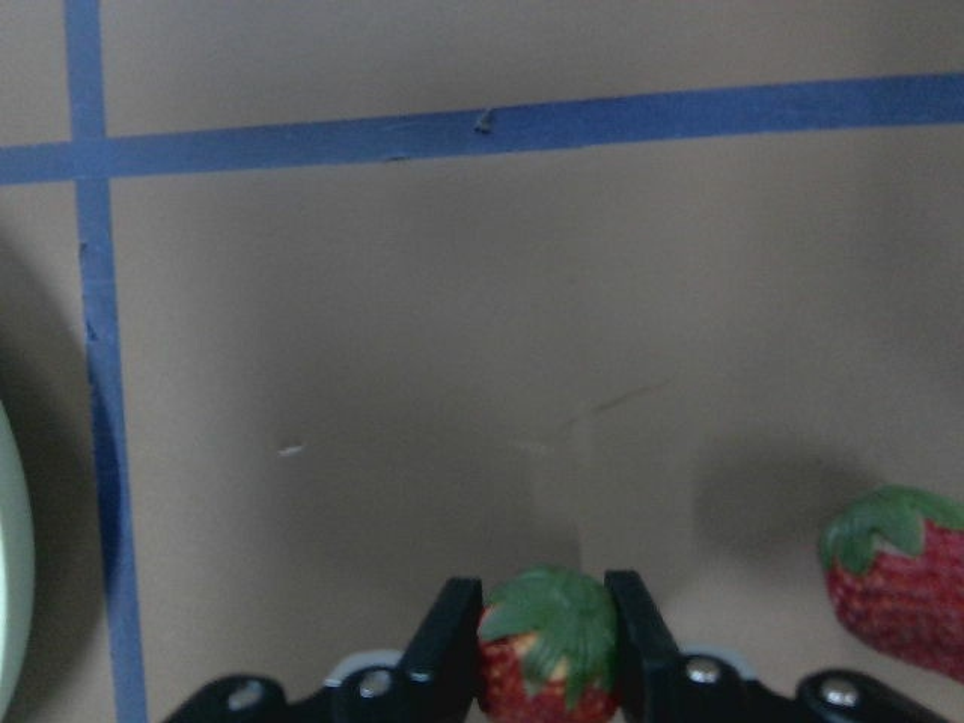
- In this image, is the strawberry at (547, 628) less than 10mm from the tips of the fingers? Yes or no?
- no
